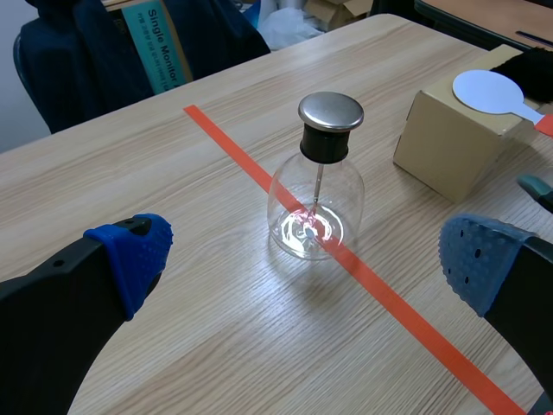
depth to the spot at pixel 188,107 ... 52.3 centimeters
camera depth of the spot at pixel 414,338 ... 29.9 centimeters
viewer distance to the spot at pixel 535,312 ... 7.9 centimeters
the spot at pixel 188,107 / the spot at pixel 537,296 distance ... 52.1 centimeters
